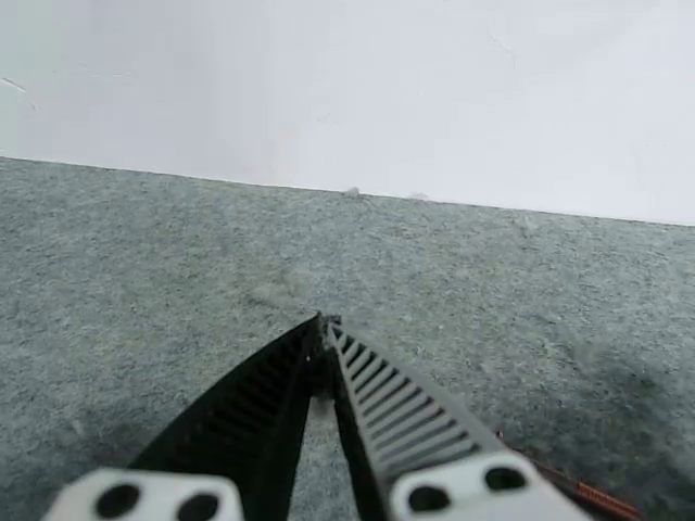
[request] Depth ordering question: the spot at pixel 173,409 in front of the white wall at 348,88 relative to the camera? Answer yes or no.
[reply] yes
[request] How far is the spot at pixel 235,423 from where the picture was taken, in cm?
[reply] The camera sees the spot at pixel 235,423 at a depth of 9.4 cm.
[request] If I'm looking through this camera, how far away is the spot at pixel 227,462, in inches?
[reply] In camera coordinates, the spot at pixel 227,462 has a depth of 3.3 in.
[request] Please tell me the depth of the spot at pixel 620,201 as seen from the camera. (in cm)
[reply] The camera sees the spot at pixel 620,201 at a depth of 45.7 cm.
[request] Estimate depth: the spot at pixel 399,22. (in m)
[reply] Seen from the camera, the spot at pixel 399,22 lies at a depth of 0.387 m.
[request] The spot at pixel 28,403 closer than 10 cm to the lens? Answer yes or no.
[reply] no
